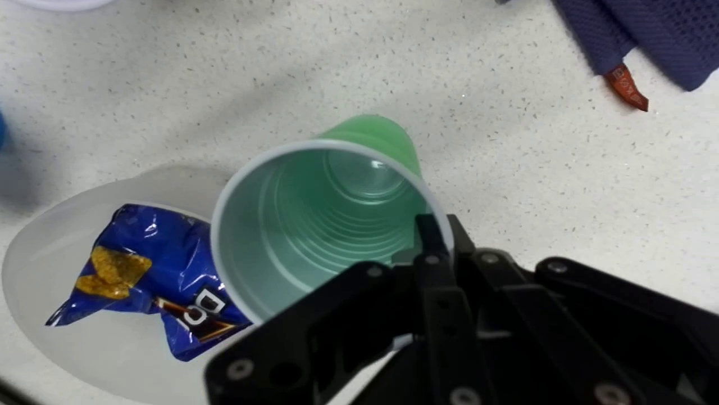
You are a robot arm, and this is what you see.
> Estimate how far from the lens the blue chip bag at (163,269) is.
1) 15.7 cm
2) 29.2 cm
2
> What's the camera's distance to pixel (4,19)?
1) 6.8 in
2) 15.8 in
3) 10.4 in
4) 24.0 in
3
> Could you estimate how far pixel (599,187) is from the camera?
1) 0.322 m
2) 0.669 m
1
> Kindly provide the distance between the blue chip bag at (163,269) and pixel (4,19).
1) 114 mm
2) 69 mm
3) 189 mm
3
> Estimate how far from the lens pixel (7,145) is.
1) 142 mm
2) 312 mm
2
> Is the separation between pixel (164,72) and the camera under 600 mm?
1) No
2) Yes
2
